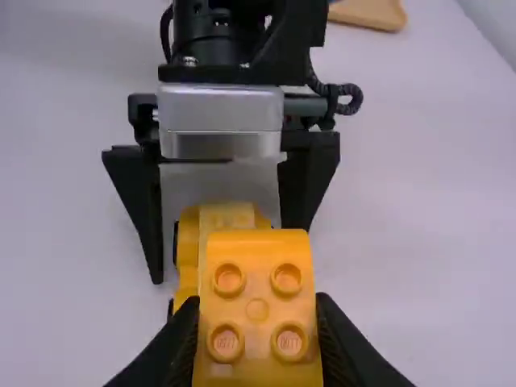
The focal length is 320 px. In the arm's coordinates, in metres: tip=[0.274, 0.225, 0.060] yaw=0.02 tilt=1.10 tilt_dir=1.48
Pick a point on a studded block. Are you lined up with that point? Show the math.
Studded block: pixel (258, 310)
Spot straight below the gripper: (261, 313)
Error right in the image ≈ -0.002 m
Error up in the image ≈ -0.002 m
Image right, in the arm's axes = (cos(yaw), sin(yaw)) = (cos(0.02), sin(0.02)) = (1.000, 0.020)
Image up, in the arm's axes = (-sin(yaw), cos(yaw)) = (-0.020, 1.000)
Move = error right · image right + error up · image up = -0.002 · (1.000, 0.020) + (-0.002) · (-0.020, 1.000) = (-0.002, -0.002) m
Target = tip + move = (0.274, 0.225) + (-0.002, -0.002) = (0.272, 0.223) m
Length of the move = √((-0.002)² + (-0.002)²) = 0.003 m
Lined up (within 0.02 m)? 0.003 < 0.02, so yes
